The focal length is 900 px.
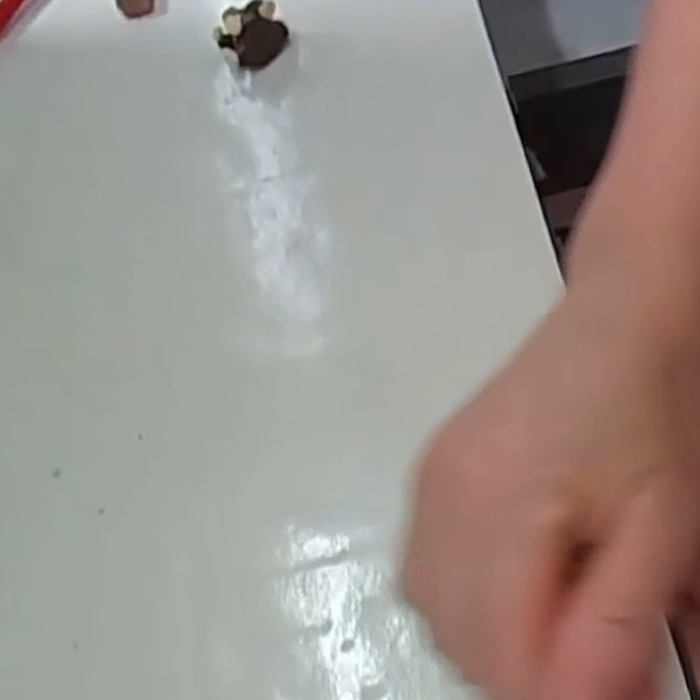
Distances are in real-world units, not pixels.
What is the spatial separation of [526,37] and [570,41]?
0.115 feet

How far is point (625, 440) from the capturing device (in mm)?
193

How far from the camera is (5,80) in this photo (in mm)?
366

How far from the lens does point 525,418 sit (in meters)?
0.207

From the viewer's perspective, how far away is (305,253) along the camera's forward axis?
0.326 m

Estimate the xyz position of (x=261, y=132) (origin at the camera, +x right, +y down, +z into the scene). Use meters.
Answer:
(-0.028, -0.076, 0.337)

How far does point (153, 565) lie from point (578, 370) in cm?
17.4

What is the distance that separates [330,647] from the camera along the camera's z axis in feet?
0.843

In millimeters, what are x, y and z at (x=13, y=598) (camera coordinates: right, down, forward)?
(-102, 79, 300)

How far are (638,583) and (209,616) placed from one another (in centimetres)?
17.0

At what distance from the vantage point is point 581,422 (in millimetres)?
193

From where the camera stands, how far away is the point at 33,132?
36.0 cm

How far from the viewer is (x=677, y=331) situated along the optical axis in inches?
8.07

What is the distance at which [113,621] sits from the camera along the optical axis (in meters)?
0.306

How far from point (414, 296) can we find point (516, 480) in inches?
5.13

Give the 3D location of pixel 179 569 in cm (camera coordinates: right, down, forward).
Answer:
(-5.5, 7.6, 31.6)
